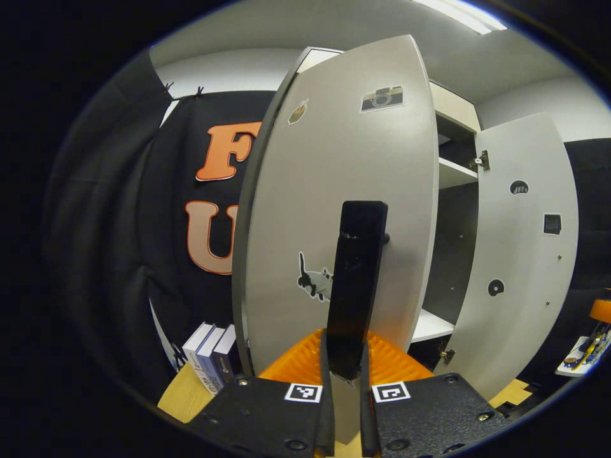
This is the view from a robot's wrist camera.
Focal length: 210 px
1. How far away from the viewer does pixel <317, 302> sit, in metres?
0.146
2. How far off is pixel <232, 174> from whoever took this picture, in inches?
18.0
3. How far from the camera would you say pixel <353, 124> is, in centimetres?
14.6
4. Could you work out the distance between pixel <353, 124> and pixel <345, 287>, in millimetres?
142
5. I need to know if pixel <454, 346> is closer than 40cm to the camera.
Yes.
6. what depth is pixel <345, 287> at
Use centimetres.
10.9
